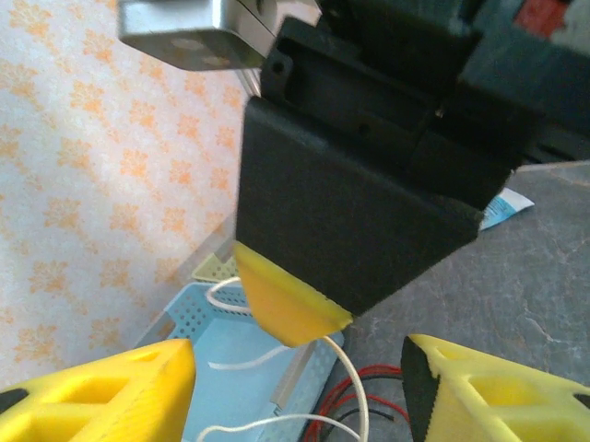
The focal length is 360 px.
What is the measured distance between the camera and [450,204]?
0.241 feet

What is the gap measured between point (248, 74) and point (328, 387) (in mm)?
668

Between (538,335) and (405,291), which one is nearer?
(538,335)

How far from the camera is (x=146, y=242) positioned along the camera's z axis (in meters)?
0.640

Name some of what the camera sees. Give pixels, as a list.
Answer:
- white cable [360, 393]

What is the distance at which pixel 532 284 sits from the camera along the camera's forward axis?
1.385 feet

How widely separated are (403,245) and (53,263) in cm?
58.9

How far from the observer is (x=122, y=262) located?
60.7cm

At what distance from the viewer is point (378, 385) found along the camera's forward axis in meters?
0.406

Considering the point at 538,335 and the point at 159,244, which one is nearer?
the point at 538,335

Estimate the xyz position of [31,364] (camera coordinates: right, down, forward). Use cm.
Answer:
(-36.2, 19.9, 50.2)

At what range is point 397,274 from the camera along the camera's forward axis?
0.258 feet

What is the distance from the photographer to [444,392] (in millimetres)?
66

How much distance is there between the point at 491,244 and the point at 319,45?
507 millimetres

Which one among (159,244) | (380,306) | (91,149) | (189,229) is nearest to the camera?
(380,306)

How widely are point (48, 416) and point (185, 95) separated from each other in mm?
735

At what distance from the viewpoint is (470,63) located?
0.050 m

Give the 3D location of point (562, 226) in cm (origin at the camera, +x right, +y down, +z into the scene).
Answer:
(35.8, 0.7, 47.3)
